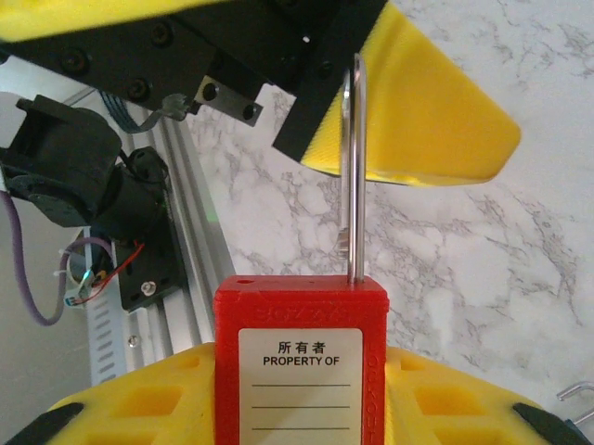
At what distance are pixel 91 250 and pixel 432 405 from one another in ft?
1.416

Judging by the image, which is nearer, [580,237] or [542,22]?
[580,237]

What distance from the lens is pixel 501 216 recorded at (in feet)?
0.911

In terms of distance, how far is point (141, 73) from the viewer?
9.3cm

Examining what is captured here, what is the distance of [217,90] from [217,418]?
0.340ft

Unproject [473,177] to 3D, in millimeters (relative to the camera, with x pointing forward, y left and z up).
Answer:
(99, -48, 13)

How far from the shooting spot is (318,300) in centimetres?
7.9

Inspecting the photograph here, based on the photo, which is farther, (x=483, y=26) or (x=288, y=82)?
(x=483, y=26)

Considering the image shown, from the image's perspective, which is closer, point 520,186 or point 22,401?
point 520,186

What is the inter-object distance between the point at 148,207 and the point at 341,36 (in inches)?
11.99

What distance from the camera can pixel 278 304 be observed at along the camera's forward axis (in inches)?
3.11

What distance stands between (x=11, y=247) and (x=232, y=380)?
0.506 metres

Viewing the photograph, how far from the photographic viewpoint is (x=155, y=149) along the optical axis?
0.455 meters

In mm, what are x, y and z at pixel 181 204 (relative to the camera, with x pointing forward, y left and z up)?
(399, 126, 23)

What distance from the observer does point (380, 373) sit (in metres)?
0.079

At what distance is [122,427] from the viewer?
0.193 ft

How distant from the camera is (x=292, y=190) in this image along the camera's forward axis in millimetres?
355
